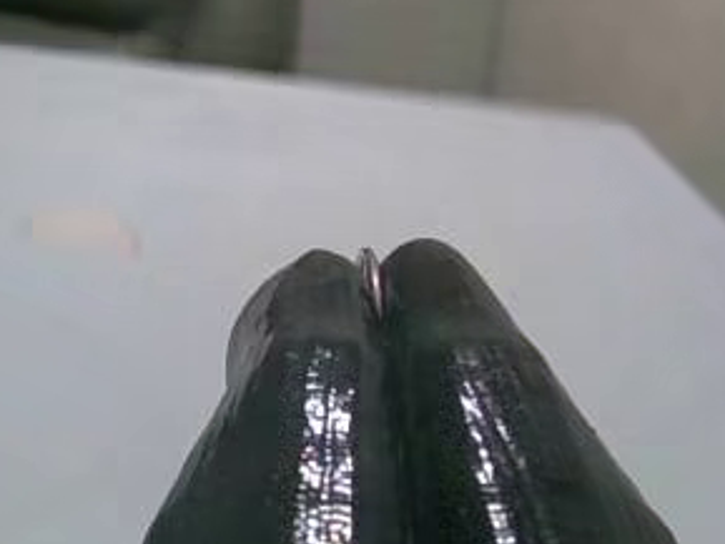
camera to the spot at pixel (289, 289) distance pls Roughly 89 millimeters
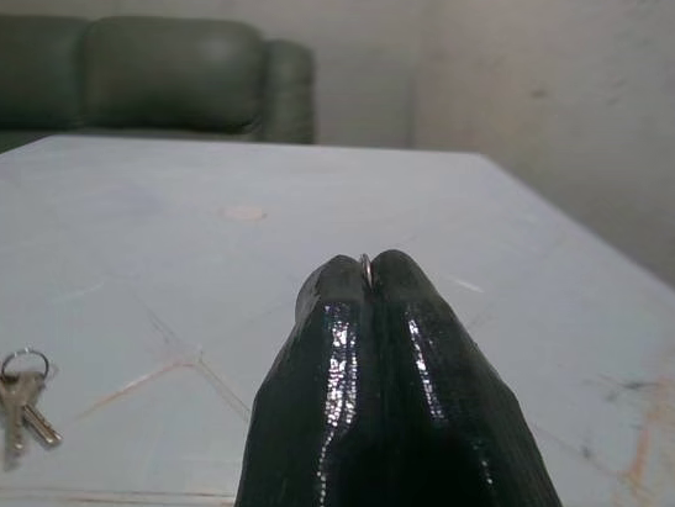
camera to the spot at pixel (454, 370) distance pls Roughly 65 millimeters
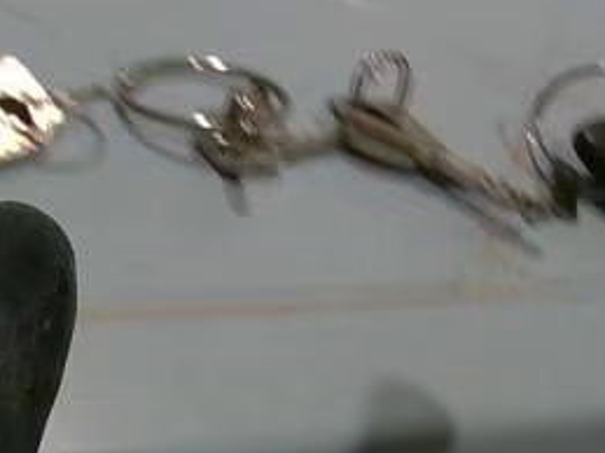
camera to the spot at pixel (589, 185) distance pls Roughly 241 millimeters
